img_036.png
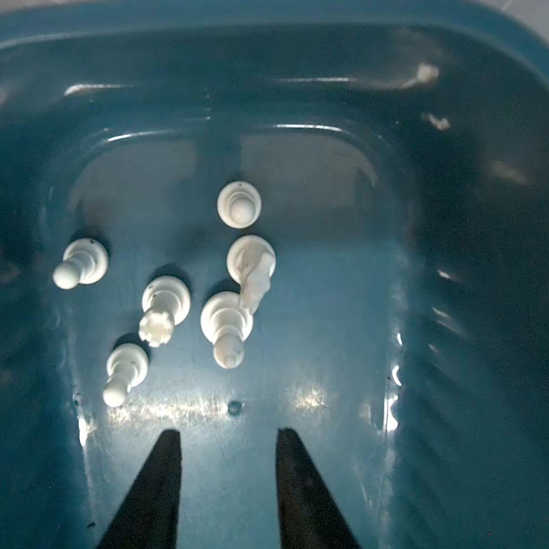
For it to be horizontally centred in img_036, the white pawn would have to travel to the right.
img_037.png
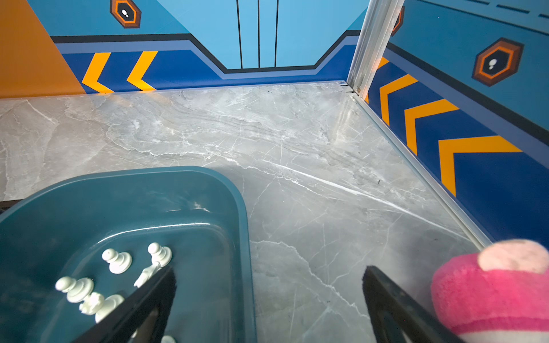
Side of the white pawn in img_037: left.
